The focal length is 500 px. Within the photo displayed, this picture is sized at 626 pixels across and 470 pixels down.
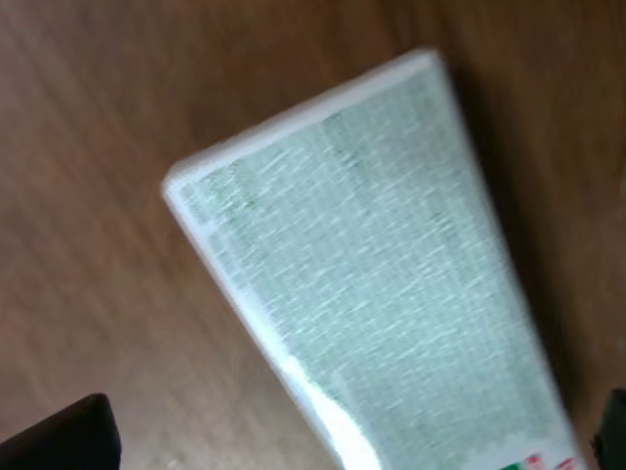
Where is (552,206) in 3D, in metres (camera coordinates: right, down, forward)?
(0.058, -0.007, 0.117)

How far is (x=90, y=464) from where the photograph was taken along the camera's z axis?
90 millimetres

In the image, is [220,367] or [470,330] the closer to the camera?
[470,330]

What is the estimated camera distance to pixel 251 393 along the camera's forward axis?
0.426ft

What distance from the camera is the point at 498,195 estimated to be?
116 mm

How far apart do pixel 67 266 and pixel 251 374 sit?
5.0cm

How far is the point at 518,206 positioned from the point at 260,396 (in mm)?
80

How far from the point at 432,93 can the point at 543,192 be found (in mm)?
49

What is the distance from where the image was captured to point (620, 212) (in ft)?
0.387

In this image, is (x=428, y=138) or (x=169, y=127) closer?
(x=428, y=138)

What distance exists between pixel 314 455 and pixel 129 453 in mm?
48

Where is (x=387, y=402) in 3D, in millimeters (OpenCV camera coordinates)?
(15, 34, 99)

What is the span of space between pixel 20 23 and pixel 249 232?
0.063m

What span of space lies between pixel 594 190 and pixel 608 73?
0.027 meters

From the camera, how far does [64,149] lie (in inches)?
4.38

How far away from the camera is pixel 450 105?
0.085 meters

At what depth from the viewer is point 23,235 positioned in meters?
0.116

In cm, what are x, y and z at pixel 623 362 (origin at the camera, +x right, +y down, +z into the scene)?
(8.7, 3.6, 13.1)

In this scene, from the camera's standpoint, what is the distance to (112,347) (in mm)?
125

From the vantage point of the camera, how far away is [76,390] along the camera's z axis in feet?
0.420
